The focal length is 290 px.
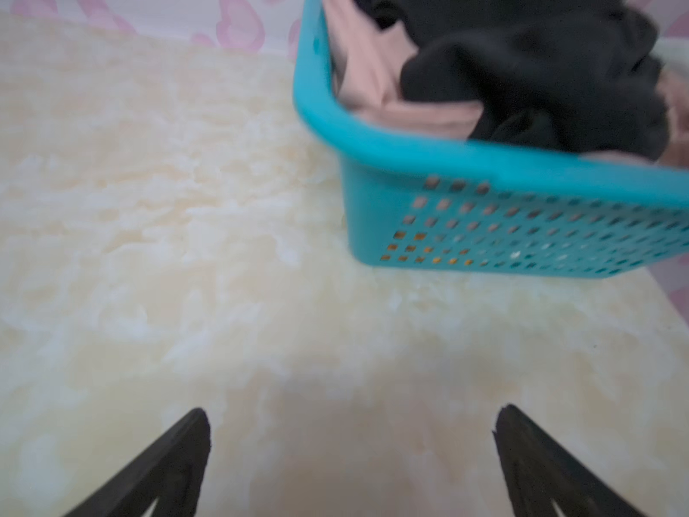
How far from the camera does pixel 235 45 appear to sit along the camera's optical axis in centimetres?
36.1

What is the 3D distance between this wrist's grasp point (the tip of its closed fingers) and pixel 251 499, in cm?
6.1

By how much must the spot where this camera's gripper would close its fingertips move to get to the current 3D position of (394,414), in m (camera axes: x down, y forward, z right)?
(0.022, 0.049, 0.024)

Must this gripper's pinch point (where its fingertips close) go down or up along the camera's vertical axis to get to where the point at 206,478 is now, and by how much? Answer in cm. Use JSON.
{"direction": "down", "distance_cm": 3.4}

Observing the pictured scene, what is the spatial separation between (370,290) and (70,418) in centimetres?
15.1

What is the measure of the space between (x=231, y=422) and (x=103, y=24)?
1.484ft

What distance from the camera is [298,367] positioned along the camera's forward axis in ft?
0.491

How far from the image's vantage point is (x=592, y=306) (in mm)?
199

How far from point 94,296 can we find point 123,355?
39 millimetres

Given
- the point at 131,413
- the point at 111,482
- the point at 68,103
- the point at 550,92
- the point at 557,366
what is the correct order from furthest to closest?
the point at 68,103 → the point at 557,366 → the point at 131,413 → the point at 550,92 → the point at 111,482

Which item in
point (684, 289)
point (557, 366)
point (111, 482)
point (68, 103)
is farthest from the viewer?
point (68, 103)

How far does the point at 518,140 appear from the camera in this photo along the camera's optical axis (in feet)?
0.354

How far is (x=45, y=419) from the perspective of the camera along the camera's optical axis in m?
0.125

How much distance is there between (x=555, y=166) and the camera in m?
0.093

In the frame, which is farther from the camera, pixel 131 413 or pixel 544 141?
pixel 131 413

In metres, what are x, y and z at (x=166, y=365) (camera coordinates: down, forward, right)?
(0.048, 0.142, -0.086)

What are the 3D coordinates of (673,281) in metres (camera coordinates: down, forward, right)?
(0.016, 0.215, 0.252)

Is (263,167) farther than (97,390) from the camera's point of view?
Yes

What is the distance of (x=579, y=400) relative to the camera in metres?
0.161

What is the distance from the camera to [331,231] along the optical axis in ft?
0.668

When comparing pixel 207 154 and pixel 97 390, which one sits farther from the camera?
pixel 207 154

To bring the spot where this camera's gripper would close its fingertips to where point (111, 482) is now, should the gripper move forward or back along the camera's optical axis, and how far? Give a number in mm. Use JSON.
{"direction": "back", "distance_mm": 28}

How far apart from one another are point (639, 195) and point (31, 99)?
39.6cm

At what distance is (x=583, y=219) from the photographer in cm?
13.4

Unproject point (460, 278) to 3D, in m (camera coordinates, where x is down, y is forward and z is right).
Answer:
(0.012, 0.196, 0.080)

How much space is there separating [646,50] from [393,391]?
0.200 m

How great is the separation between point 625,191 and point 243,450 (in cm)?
17.3
